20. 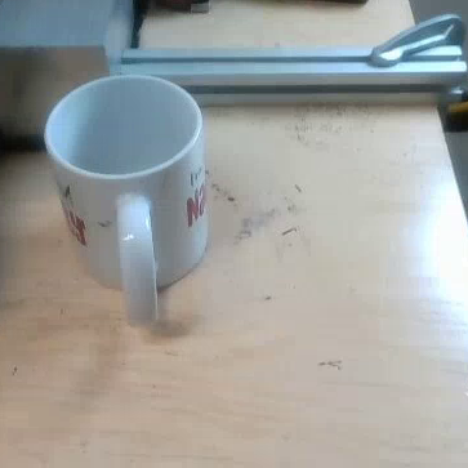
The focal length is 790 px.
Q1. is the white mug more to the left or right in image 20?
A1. left

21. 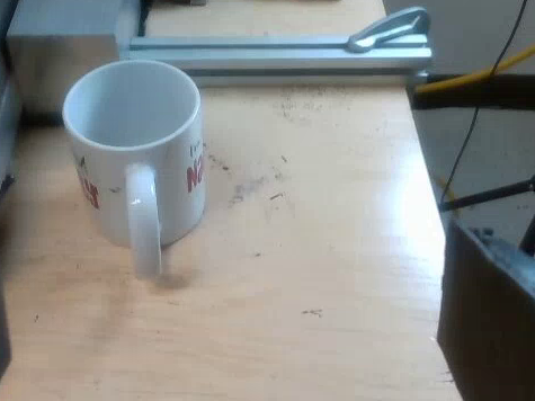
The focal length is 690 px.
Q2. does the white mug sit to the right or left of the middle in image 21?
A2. left

